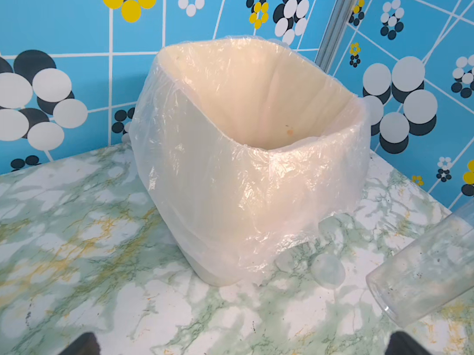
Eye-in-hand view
Width of the beige plastic-lined bin please. Report lengths in cm. Roughly is fine. Just the number.
27
How far is the beige plastic-lined bin from where the picture was taken in cm? Roughly is fine. Just the number.
25
